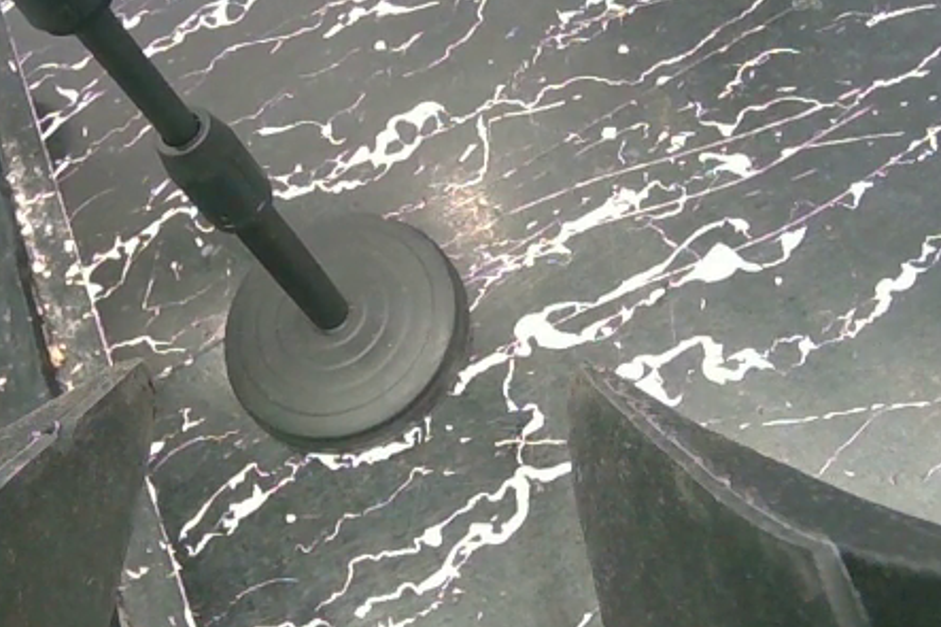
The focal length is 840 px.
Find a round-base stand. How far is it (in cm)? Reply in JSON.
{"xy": [323, 390], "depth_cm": 34.4}
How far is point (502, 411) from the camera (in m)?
0.33
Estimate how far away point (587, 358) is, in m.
0.33
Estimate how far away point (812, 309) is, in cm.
31.3
